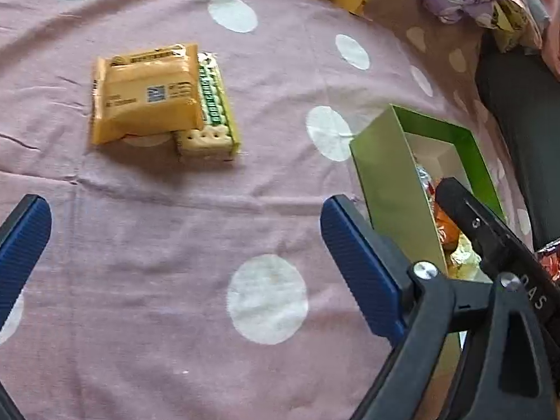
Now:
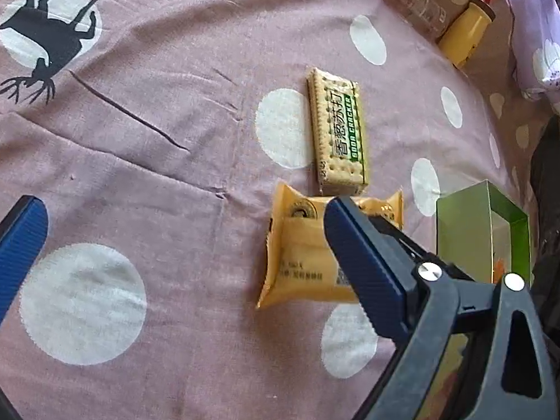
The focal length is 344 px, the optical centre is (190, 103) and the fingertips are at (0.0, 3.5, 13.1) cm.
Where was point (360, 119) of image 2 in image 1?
[220, 85]
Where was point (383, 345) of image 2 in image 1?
[317, 303]
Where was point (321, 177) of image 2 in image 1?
[179, 148]
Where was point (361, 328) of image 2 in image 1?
[280, 289]
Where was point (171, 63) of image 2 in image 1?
[19, 80]
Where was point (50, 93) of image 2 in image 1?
out of view
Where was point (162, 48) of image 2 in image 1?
[9, 70]
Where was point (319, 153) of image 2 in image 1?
[174, 126]
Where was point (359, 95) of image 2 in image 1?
[218, 64]
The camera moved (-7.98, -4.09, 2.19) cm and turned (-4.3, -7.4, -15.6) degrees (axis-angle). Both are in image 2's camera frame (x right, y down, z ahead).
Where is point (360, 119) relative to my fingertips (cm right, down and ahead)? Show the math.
Same point in image 1: (220, 85)
Lens distortion: too large to triangulate
Estimated depth ≈ 27.8 cm
Right of the camera ≈ 15.1 cm
Down from the camera ≈ 1.4 cm
From the fingertips = (right, down, depth) - fingertips = (15.1, 1.4, 27.8) - (0.0, 3.5, 13.1) = (15.1, -2.1, 14.7) cm
Is that point where the fingertips would close? no
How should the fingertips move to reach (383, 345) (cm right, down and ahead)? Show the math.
Same point in image 1: (317, 303)
Lens distortion: too large to triangulate
Estimated depth ≈ 20.4 cm
Right of the camera ≈ 16.6 cm
Down from the camera ≈ 20.9 cm
From the fingertips = (right, down, depth) - fingertips = (16.6, 20.9, 20.4) - (0.0, 3.5, 13.1) = (16.6, 17.4, 7.3) cm
Is that point where the fingertips would close? no
